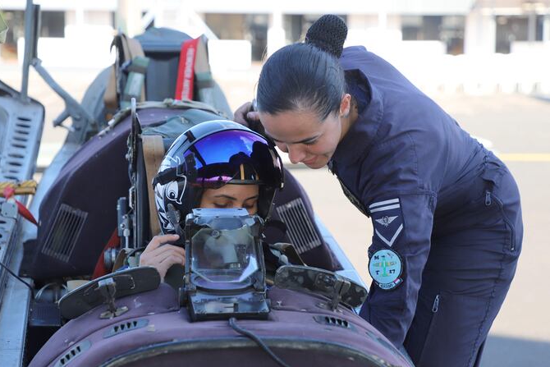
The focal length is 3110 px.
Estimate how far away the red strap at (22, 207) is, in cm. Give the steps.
Edges: (8, 184), (37, 226)
True size ≈ 10.9 cm
Size in the image = √((37 - 8)² + (226 - 184)²) = 51 px
Depth = focal length × true size / size in the image = 3110 × 10.9 / 51 = 664.7 cm
